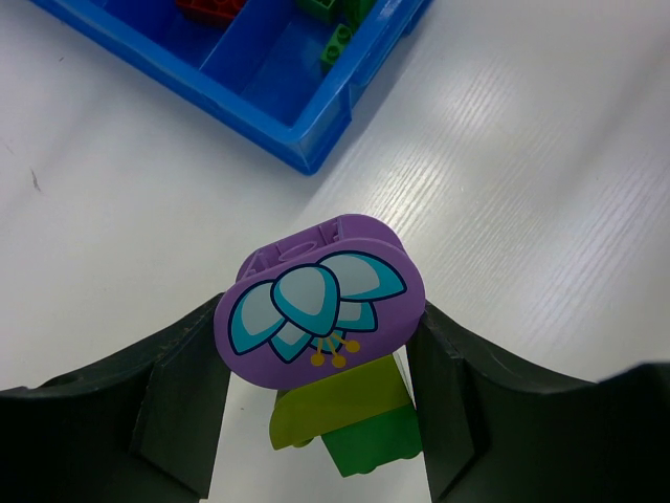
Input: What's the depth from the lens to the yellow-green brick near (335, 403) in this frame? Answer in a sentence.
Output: In camera coordinates, the yellow-green brick near (335, 403) has a depth of 4.9 in.
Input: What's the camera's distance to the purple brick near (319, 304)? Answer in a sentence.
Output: From where the picture was taken, the purple brick near (319, 304) is about 4.4 in away.
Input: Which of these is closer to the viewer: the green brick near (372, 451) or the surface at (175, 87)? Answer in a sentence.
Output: Comparing how far the green brick near (372, 451) and the surface at (175, 87) are from the camera, the nearer is the green brick near (372, 451).
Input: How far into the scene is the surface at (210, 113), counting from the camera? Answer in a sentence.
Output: The distance from the camera to the surface at (210, 113) is 12.5 in.
